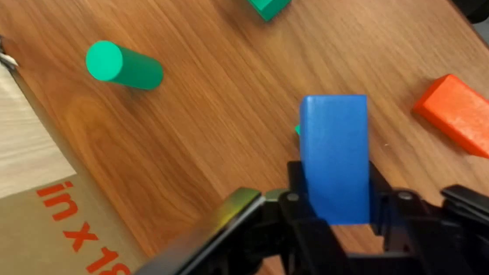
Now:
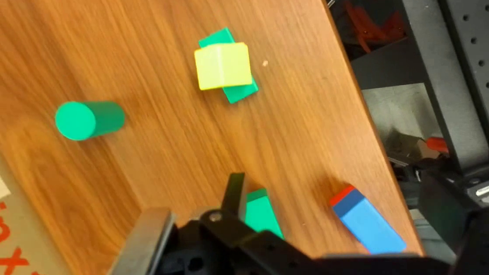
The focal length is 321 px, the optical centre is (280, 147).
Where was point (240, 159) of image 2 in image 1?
[290, 83]
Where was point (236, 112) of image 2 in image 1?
[274, 31]
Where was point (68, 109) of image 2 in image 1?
[96, 49]
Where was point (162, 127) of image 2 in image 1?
[200, 69]
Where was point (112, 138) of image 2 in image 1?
[155, 95]
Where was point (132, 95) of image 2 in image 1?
[166, 44]
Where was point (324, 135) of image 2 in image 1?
[384, 26]
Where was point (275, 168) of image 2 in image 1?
[333, 82]
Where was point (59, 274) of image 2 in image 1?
[129, 250]
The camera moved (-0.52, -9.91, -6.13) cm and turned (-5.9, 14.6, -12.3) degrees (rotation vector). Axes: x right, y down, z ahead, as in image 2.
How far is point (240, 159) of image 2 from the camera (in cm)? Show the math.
Match in image 1: (290, 83)
Lens distortion: small
With the camera's turn undone = (290, 83) rotated by (5.9, -14.6, 12.3) degrees = (225, 41)
Parallax in y = 41 - 159 = -118 px
Pixels from centre = 41 - 147 = -106 px
Depth = (focal length · move down - pixels from centre · move ahead) / parallax = (321 · (-9.91) - (-106) · (-6.13)) / (-118) = (-3181.11 - 649.78) / (-118) = -3830.89 / (-118) = 32.5 cm
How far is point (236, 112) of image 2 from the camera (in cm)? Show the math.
Match in image 1: (274, 31)
Lens distortion: small
With the camera's turn undone = (274, 31) rotated by (5.9, -14.6, 12.3) degrees = (219, -19)
Parallax in y = -19 - 112 = -131 px
Pixels from centre = -19 - 147 = -166 px
Depth = (focal length · move down - pixels from centre · move ahead) / parallax = (321 · (-9.91) - (-166) · (-6.13)) / (-131) = (-3181.11 - 1017.58) / (-131) = -4198.69 / (-131) = 32.1 cm
